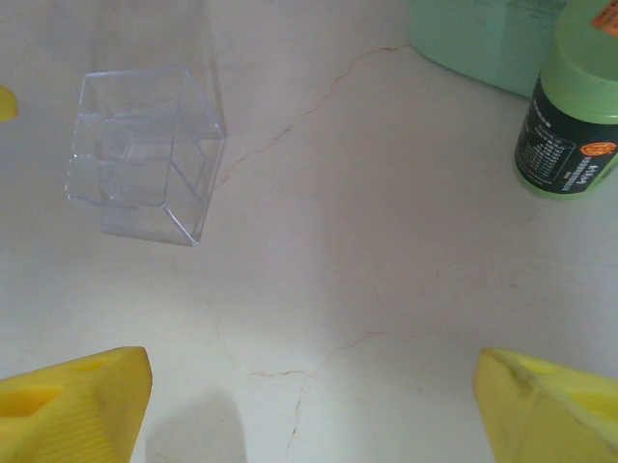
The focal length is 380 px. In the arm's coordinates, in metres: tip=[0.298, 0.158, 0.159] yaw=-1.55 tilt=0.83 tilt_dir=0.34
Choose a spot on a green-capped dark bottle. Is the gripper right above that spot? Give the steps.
Green-capped dark bottle: pixel (570, 116)
Where the gripper would land: (389, 359)
Error right in the image ≈ 0.088 m
Error up in the image ≈ 0.095 m
Image right, in the arm's axes = (cos(yaw), sin(yaw)) = (cos(-1.55), sin(-1.55)) = (0.021, -1.000)
Image up, in the arm's axes = (-sin(yaw), cos(yaw)) = (1.000, 0.021)
Move = error right × image right + error up × image up = 0.088 × (0.021, -1.000) + 0.095 × (1.000, 0.021) = (0.097, -0.086) m
Goal = tip + move = (0.298, 0.158) + (0.097, -0.086) = (0.395, 0.072) m
Length of the move = √(0.097² + (-0.086)²) = 0.130 m
Lined up (within 0.02 m)? 0.130 ≥ 0.02, so no
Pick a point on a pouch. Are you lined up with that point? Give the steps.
Pouch: pixel (483, 33)
Where the gripper would land: (389, 359)
Error right in the image ≈ 0.069 m
Error up in the image ≈ 0.175 m
Image right, in the arm's axes = (cos(yaw), sin(yaw)) = (cos(-1.55), sin(-1.55)) = (0.021, -1.000)
Image up, in the arm's axes = (-sin(yaw), cos(yaw)) = (1.000, 0.021)
Move = error right × image right + error up × image up = 0.069 × (0.021, -1.000) + 0.175 × (1.000, 0.021) = (0.176, -0.065) m
Goal = tip + move = (0.298, 0.158) + (0.176, -0.065) = (0.474, 0.093) m
Length of the move = √(0.176² + (-0.065)²) = 0.188 m
Lined up (within 0.02 m)? 0.188 ≥ 0.02, so no
